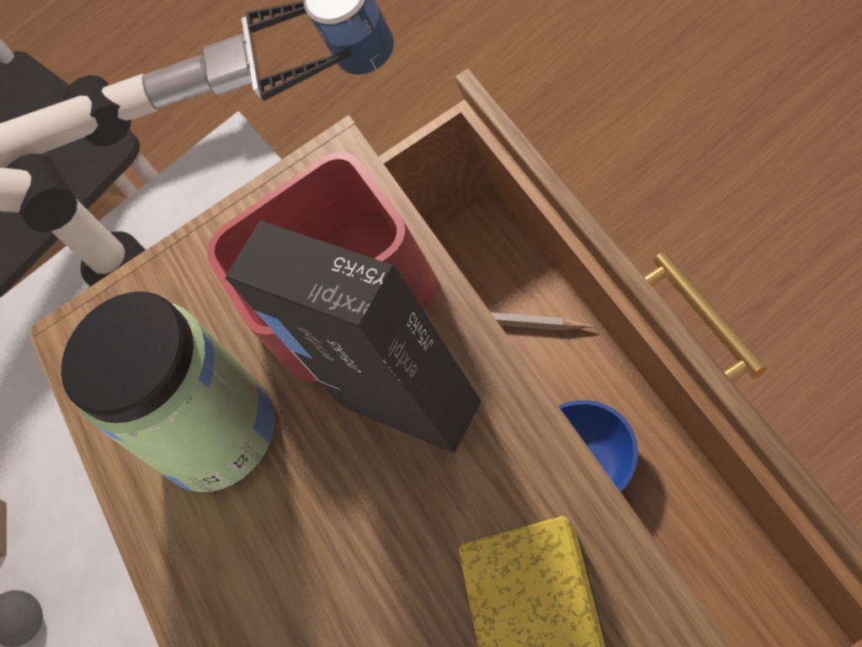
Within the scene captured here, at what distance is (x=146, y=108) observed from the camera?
1.384 m

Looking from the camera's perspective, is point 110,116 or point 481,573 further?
point 110,116

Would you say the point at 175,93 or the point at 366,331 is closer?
the point at 366,331

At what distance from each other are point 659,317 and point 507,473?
13.3 cm

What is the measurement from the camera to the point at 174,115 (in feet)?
8.694

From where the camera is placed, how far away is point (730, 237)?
6.902 ft

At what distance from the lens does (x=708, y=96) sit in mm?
2255

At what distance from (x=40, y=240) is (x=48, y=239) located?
1.2 centimetres

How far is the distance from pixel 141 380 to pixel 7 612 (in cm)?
67.2

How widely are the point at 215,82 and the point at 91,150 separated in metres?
0.736

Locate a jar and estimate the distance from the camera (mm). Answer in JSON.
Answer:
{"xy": [167, 392], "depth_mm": 633}

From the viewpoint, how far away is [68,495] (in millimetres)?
1298

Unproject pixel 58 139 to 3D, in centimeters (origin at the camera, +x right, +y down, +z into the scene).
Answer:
(-41.8, -20.6, 132.6)

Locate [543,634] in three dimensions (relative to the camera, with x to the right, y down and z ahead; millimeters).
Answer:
(57, 157, 597)

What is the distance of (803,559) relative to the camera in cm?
69.5

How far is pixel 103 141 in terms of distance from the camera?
1.402 metres

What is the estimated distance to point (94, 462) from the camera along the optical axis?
0.767m

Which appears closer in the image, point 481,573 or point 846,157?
point 481,573
